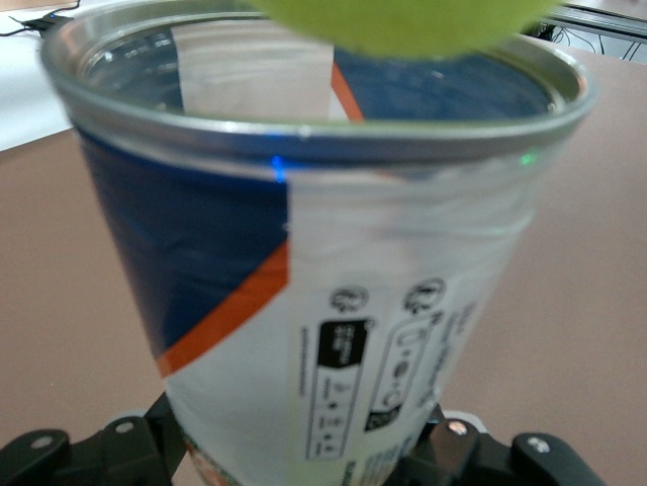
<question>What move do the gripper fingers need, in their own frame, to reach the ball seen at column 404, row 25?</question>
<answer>right 3.2 centimeters, then up 12.8 centimeters, then back 4.6 centimeters</answer>
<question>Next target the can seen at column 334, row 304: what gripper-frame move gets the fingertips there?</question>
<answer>right 1.2 centimeters, then up 6.1 centimeters, then back 9.3 centimeters</answer>
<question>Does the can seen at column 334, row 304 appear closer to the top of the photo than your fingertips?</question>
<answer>yes</answer>
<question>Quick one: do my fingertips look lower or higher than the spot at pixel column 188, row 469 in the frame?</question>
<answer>higher</answer>
